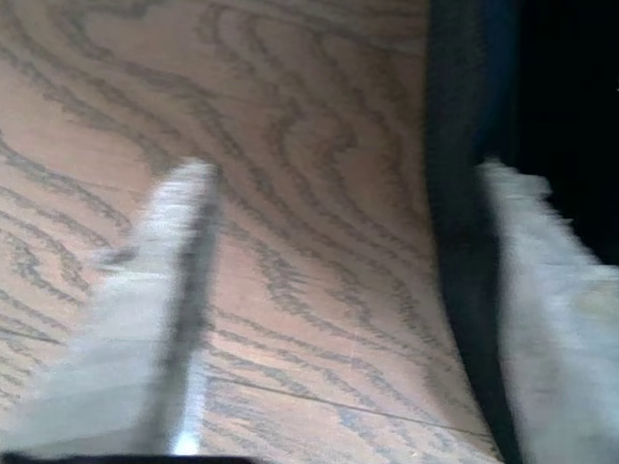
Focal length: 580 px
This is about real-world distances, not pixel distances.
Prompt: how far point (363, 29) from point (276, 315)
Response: 10.2 centimetres

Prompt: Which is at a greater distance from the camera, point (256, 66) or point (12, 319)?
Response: point (12, 319)

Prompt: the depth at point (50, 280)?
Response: 20.1 centimetres

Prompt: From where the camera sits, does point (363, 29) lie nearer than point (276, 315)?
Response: yes

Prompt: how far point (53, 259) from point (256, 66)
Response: 9.7 centimetres

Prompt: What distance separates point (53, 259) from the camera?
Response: 19.8 centimetres

